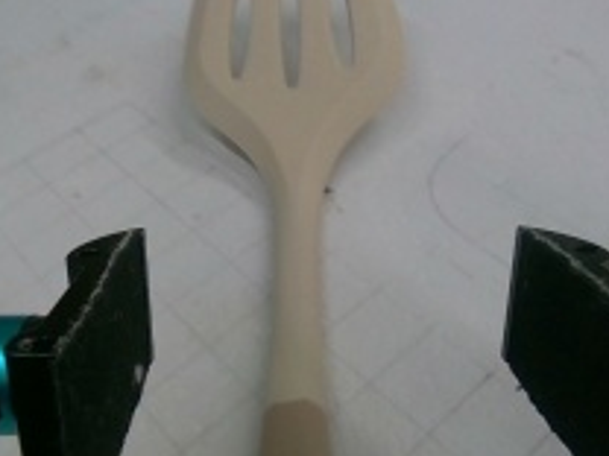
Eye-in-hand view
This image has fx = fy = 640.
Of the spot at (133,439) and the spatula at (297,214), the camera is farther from the spatula at (297,214).
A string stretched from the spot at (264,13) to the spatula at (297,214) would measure 8.0 cm.
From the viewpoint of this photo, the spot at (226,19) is 23.3 cm away.
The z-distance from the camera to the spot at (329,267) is 19.4 cm.
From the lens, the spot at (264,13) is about 23.2 cm away.
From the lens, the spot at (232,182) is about 22.2 cm away.
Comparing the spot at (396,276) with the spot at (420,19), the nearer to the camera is the spot at (396,276).
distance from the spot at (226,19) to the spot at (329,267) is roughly 10.3 cm
